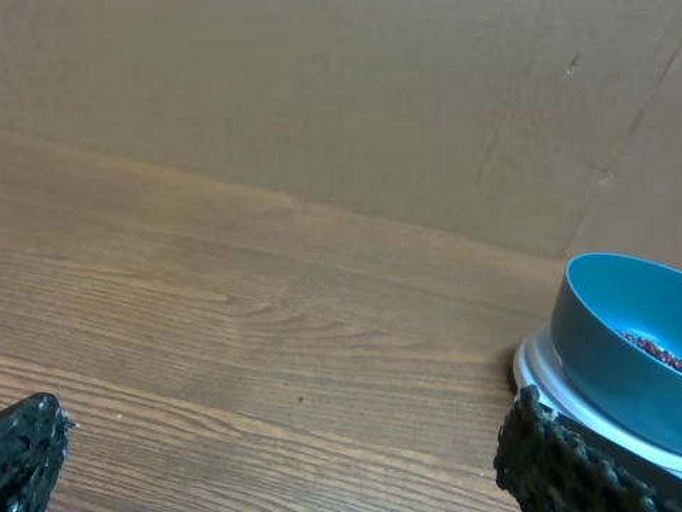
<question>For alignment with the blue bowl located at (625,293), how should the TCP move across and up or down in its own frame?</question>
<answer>27.9 centimeters to the right / 12.3 centimeters down</answer>
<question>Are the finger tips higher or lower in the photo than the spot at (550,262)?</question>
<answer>lower</answer>
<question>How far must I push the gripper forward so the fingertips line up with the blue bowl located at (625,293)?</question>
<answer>26.0 centimeters</answer>
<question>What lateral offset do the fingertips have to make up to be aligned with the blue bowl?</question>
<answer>27.9 centimeters to the right</answer>
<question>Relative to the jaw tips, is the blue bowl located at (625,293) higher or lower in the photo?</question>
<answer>higher</answer>
